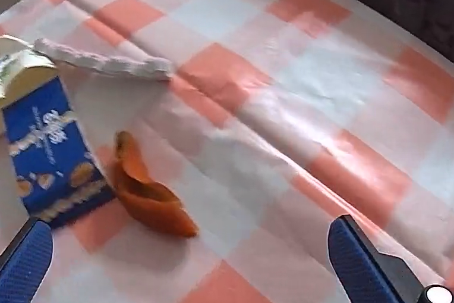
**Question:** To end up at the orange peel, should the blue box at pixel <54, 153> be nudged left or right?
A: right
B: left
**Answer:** A

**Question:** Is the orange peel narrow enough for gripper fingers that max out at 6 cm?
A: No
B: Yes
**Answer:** B

